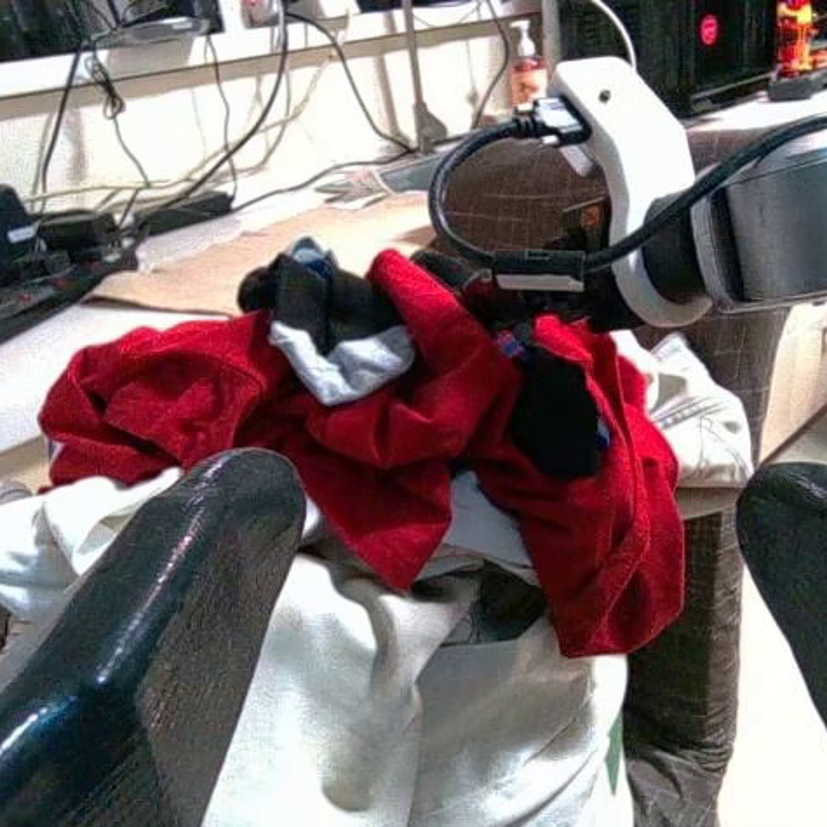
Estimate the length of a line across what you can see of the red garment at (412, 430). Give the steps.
Actual size ≈ 29.3 cm
Endpoints: (127, 335), (680, 521)
Size in pixels = √((680 − 127)² + (521 − 335)²) = 583 px
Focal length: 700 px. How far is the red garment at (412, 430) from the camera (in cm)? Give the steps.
Distance = focal length × actual size ÷ size in pixels = 700 × 29.3 ÷ 583 = 35.2 cm
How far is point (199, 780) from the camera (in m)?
0.070
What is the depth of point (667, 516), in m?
0.352
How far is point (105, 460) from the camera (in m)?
0.332
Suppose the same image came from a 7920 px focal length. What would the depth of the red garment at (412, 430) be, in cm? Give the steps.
Distance = focal length × actual size ÷ size in pixels = 7920 × 29.3 ÷ 583 = 398.0 cm
